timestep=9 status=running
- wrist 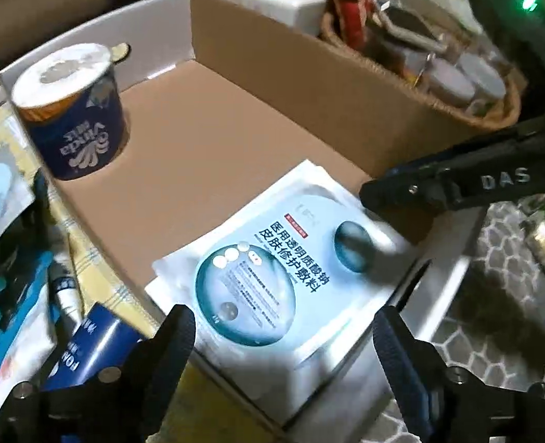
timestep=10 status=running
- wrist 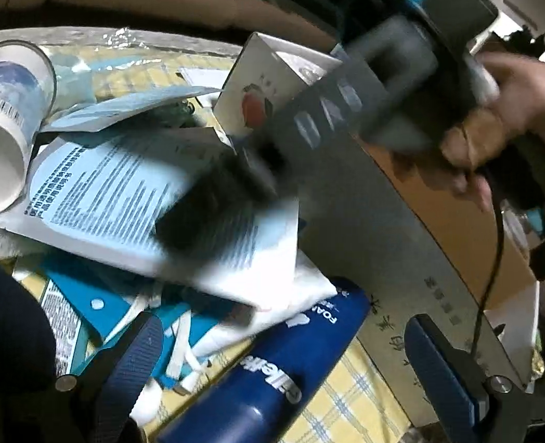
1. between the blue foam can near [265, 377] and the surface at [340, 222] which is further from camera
The surface at [340, 222] is deeper.
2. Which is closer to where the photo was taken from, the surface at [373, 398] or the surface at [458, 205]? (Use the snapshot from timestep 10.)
The closer one is the surface at [373, 398].
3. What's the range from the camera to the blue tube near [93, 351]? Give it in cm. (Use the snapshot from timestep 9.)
About 16.5 centimeters from the camera.
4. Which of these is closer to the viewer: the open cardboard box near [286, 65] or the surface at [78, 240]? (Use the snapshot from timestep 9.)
The surface at [78, 240] is in front.
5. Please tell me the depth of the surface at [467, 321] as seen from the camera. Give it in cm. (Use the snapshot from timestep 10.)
Approximately 18.5 centimeters.
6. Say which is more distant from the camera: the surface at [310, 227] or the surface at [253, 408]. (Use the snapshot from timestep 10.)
Farther: the surface at [310, 227]
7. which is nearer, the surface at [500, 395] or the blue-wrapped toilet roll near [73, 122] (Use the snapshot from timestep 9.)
The surface at [500, 395] sits closer.
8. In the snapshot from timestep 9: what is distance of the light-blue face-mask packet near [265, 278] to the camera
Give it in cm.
It's roughly 22.1 centimeters from the lens.
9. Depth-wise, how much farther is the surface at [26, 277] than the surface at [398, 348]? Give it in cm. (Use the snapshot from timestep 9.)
It's 9.7 centimeters farther away.
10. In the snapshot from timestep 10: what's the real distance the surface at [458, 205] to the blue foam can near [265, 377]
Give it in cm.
Approximately 37.9 centimeters.
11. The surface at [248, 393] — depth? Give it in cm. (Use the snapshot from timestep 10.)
14.4 centimeters from the camera.
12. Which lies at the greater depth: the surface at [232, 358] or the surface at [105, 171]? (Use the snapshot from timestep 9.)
Probably the surface at [105, 171].
